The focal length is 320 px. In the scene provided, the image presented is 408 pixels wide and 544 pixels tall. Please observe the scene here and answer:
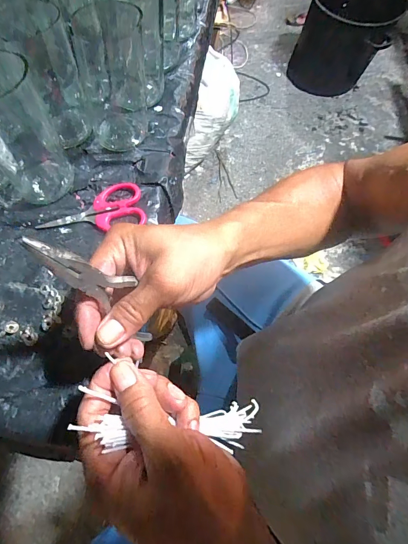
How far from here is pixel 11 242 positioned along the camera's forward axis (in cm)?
30.2

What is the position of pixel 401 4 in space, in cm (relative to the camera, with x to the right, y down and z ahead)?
(103.7, -146.0, 171.2)

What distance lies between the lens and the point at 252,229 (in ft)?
0.96

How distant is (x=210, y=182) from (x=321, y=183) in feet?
3.07

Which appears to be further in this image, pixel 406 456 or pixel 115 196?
pixel 115 196

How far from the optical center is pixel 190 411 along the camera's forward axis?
0.24m

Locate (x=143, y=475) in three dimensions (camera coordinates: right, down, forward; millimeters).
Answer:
(-37, 108, 186)

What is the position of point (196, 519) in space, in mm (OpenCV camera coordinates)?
(-8, 124, 183)

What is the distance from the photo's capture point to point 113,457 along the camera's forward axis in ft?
0.65

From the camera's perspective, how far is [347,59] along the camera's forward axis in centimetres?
139.3

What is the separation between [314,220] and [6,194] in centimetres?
34.7

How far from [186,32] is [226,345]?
1.650 feet

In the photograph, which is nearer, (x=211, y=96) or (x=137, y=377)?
(x=137, y=377)

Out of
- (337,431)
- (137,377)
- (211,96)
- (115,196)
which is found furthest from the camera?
(211,96)

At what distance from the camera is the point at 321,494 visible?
273mm

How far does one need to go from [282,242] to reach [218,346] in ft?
0.81

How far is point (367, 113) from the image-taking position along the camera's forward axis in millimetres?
1497

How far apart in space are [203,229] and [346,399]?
6.26 inches

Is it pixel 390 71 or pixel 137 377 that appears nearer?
pixel 137 377

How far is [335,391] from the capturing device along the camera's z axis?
27.2 centimetres

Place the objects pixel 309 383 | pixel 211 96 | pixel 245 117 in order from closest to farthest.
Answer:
pixel 309 383
pixel 211 96
pixel 245 117

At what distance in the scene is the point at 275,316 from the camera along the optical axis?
0.53 m

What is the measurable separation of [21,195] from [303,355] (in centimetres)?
33.6
